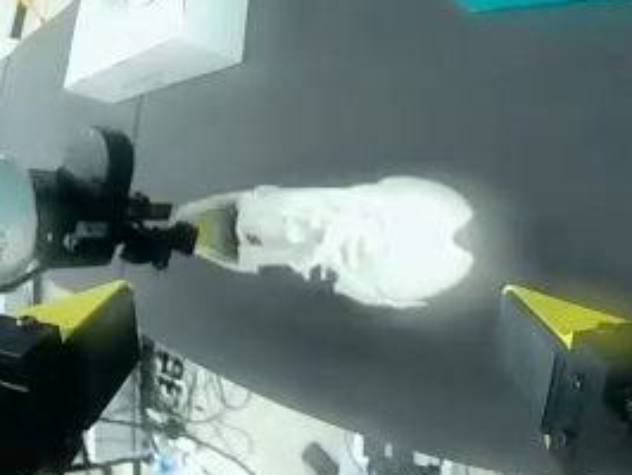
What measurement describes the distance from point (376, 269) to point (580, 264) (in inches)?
6.21

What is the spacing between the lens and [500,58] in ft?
1.249

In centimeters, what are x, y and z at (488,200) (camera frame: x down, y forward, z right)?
(-2.6, 39.3, 14.0)

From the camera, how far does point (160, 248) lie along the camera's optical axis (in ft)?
1.321

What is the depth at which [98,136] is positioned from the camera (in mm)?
366

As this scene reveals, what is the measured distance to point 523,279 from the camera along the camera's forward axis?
372mm

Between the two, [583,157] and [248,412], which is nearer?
[583,157]

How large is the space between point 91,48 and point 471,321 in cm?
73.9

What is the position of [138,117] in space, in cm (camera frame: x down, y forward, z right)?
(-18.6, 77.1, -29.2)

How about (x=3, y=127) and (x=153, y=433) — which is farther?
(x=153, y=433)

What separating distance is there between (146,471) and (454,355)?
89.35 inches

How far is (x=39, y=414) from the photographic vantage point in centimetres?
7.7

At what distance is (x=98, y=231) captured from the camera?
37.4 centimetres

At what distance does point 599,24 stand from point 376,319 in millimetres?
321

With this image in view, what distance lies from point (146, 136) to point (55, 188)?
1.430ft

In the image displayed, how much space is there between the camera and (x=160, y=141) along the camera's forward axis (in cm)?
72.1

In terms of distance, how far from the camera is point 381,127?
0.462 meters

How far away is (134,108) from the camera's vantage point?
786 millimetres

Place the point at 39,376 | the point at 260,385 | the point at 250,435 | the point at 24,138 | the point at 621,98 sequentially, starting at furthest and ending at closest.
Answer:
the point at 250,435 → the point at 24,138 → the point at 260,385 → the point at 621,98 → the point at 39,376

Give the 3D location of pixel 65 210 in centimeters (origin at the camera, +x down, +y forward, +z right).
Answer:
(-1.2, 34.3, -18.6)

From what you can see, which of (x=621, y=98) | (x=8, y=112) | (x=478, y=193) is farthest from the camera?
(x=8, y=112)

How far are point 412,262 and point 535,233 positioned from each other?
100 mm

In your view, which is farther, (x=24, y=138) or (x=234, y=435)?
(x=234, y=435)
